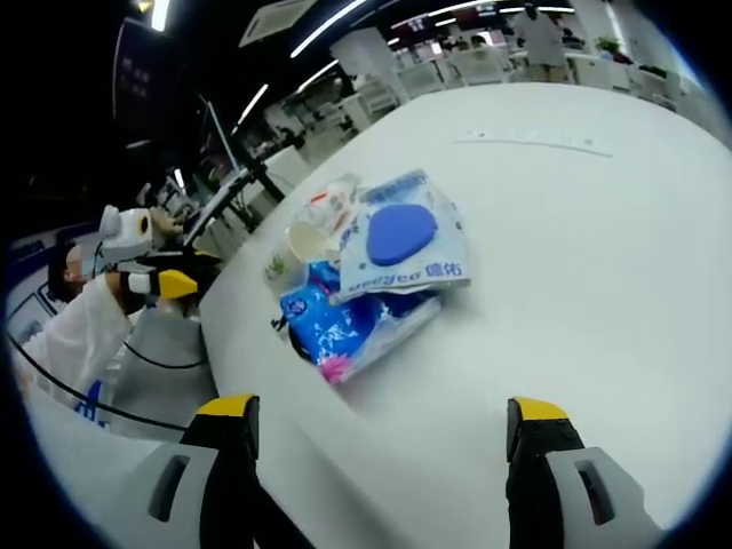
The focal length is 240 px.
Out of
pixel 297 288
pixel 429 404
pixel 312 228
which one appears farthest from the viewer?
pixel 312 228

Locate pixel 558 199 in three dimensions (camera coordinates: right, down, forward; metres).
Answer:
(0.197, -0.092, 0.197)

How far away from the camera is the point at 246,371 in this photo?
0.884 feet

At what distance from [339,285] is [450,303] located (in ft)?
0.336

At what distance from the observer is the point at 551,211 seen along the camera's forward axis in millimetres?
194

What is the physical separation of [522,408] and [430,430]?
3.13 inches

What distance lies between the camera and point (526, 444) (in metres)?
0.061

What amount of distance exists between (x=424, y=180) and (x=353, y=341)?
0.229m

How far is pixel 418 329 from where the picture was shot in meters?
0.195

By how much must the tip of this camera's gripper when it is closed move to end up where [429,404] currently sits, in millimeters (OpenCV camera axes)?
(25, 29, 26)

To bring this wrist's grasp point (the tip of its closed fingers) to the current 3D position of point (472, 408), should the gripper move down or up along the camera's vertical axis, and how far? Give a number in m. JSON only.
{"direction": "down", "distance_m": 0.027}

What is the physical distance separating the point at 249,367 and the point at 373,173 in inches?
15.73

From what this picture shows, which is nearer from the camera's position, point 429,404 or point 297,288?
point 429,404

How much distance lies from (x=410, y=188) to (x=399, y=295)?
0.179m

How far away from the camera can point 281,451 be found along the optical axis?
0.580 feet

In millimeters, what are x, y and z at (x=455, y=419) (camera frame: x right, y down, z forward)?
(52, 90, 138)

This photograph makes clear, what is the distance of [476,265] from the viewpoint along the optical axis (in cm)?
20.5

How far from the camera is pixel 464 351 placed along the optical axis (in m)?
0.165

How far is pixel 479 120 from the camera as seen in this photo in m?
0.402

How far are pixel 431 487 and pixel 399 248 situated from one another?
198 millimetres

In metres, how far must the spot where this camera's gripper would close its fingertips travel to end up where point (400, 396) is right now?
0.049

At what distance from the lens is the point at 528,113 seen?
0.342m

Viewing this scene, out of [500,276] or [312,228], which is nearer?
[500,276]

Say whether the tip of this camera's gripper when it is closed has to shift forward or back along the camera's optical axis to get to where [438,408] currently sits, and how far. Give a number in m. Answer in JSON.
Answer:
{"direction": "forward", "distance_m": 0.021}

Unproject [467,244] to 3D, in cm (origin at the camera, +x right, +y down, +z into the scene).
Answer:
(8.8, -4.0, 22.4)

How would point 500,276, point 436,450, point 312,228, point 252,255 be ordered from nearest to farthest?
1. point 436,450
2. point 500,276
3. point 312,228
4. point 252,255

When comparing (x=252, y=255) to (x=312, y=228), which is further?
(x=252, y=255)
